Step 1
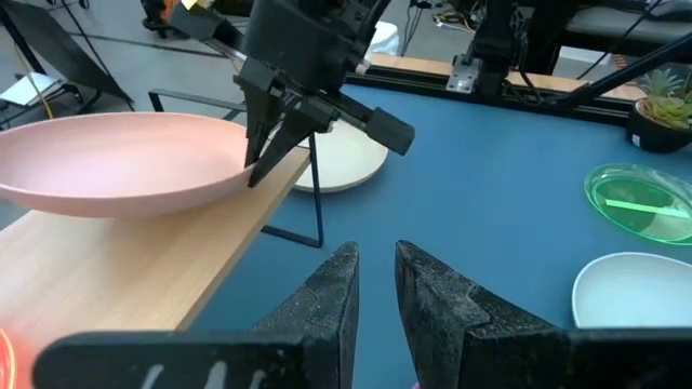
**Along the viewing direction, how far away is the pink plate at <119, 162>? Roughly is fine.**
around 29 cm

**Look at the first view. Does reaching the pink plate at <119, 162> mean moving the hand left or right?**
left

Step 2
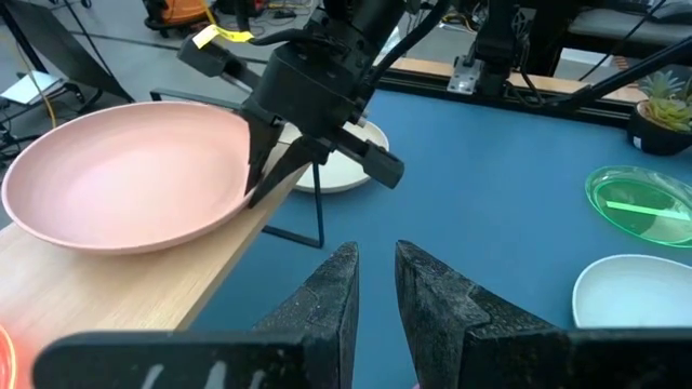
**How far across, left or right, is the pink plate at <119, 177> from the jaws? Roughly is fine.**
21 cm left

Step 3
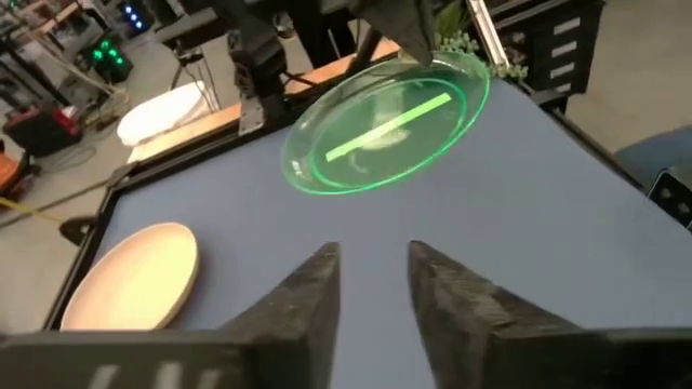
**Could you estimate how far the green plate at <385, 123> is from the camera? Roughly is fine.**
around 28 cm

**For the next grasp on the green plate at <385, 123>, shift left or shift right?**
right

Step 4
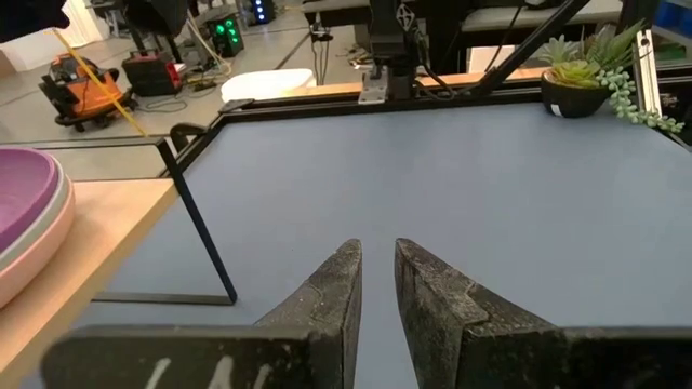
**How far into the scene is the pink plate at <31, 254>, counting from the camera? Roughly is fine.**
around 18 cm

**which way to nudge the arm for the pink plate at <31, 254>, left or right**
left

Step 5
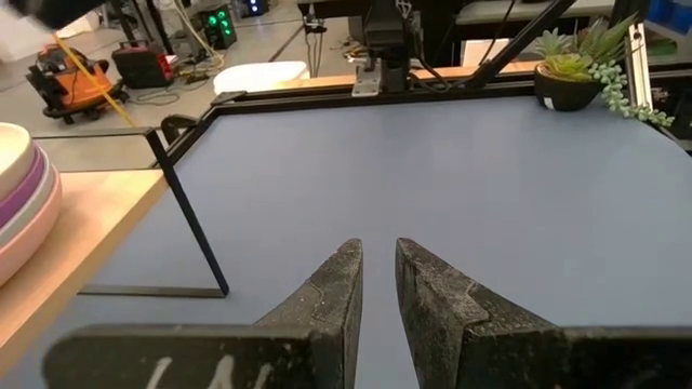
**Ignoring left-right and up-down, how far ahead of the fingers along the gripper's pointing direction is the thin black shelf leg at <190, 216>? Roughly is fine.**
around 17 cm

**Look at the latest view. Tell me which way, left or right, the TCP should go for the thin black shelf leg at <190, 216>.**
left

